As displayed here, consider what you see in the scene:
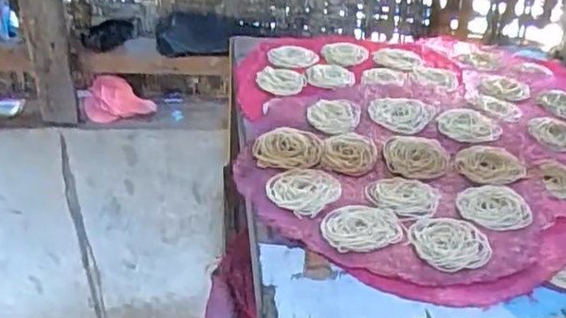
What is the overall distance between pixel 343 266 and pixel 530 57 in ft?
2.077

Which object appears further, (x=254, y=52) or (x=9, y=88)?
(x=9, y=88)

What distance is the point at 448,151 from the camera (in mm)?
725

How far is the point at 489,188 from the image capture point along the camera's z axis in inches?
26.10

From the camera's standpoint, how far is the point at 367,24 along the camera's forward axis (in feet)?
4.146

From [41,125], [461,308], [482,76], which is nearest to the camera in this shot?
[461,308]

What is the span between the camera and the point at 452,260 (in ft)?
1.894

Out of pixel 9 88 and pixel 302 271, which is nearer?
pixel 302 271

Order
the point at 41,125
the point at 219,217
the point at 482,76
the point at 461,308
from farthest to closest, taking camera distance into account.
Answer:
1. the point at 219,217
2. the point at 41,125
3. the point at 482,76
4. the point at 461,308

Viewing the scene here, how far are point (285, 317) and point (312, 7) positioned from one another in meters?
0.860

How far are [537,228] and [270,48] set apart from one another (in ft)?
1.652

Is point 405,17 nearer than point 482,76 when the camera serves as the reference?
No

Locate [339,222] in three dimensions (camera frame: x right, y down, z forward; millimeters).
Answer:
(57, 63, 608)

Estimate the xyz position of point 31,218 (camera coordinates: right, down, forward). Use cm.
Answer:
(-48.0, 11.6, 121.6)

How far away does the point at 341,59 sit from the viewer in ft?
3.056

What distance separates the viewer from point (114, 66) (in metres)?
1.177

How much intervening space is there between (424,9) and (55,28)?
687 mm

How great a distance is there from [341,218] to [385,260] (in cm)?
6.6

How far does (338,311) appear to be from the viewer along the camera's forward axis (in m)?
0.520

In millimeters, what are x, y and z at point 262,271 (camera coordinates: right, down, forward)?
(-19, 102, 558)

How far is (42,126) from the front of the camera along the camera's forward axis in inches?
45.07

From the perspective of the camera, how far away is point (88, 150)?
1.182 meters

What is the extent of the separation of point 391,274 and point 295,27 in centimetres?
79.2
